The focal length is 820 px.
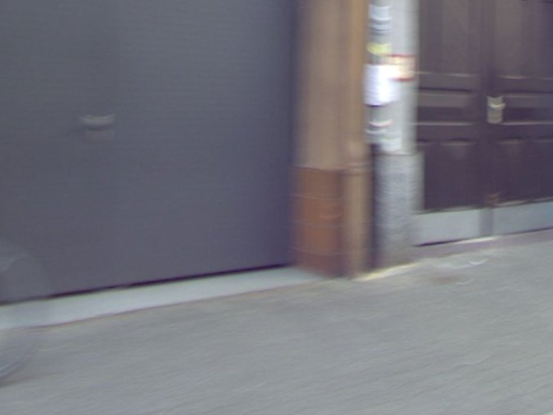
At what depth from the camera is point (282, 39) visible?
634cm

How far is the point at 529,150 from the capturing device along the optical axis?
778 centimetres

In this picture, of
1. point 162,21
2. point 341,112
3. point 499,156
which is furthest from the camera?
point 499,156

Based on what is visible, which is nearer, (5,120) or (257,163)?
(5,120)

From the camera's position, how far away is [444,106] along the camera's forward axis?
719 cm

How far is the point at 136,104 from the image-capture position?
5791 mm

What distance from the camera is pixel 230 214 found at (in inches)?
247

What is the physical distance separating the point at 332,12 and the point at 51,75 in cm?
205

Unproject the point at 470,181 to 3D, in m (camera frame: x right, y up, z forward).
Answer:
(1.78, 0.22, 7.39)

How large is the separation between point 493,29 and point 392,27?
56.7 inches

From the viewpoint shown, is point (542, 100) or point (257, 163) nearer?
point (257, 163)

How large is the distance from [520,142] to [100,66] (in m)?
4.14

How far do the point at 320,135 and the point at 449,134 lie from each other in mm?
1468

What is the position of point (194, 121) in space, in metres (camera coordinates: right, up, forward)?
(-0.59, 0.60, 6.05)

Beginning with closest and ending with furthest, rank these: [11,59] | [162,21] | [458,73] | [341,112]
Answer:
[11,59] < [162,21] < [341,112] < [458,73]

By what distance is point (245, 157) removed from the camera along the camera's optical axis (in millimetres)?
6300

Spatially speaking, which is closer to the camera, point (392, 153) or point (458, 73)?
point (392, 153)

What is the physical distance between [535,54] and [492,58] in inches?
22.9

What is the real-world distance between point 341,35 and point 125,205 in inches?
77.9

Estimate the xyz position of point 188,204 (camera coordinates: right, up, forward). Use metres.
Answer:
(-0.62, 0.03, 6.09)

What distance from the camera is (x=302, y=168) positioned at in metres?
6.53

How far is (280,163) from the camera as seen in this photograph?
6457 millimetres

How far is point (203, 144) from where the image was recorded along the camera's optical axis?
611 cm
